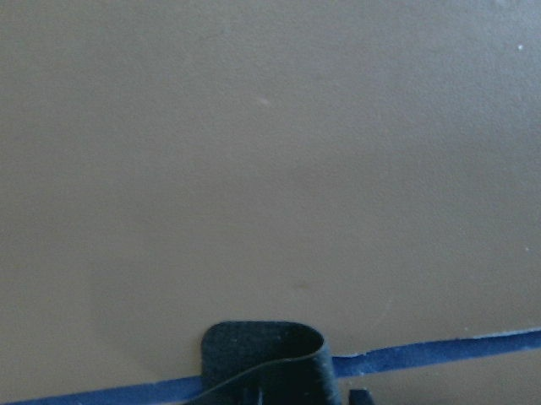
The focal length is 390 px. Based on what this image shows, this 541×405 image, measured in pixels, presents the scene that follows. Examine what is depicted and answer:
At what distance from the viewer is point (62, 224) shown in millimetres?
158

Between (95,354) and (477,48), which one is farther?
(95,354)

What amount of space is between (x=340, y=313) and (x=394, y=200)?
51 millimetres

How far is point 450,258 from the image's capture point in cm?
15.6

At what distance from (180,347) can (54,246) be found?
0.217 ft

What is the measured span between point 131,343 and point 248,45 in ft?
0.43

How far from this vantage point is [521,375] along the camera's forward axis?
16.0 centimetres

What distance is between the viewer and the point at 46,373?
0.17m

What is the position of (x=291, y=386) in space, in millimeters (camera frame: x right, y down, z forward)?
(7, 68, 142)

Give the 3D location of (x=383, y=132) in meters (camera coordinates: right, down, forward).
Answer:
(0.043, -0.027, 0.150)

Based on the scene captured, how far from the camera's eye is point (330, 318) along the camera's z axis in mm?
160

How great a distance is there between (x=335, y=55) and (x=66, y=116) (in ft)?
0.35

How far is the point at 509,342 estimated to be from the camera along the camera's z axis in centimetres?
15.8

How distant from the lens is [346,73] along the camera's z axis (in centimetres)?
14.8

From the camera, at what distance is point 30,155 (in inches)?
6.11

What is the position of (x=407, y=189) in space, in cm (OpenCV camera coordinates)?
(5.3, -0.5, 15.3)

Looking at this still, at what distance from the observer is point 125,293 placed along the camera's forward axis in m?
0.16

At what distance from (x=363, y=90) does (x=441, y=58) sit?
0.101 feet

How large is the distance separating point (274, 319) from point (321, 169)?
6.4cm
